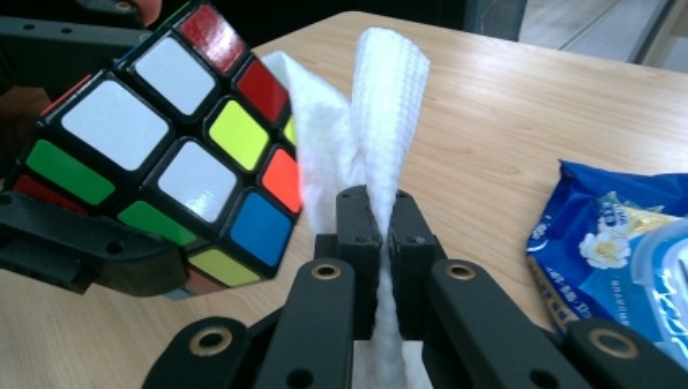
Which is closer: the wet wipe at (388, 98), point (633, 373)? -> Point (633, 373).
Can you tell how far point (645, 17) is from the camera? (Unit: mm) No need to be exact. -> 2130 mm.
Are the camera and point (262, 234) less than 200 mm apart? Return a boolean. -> True
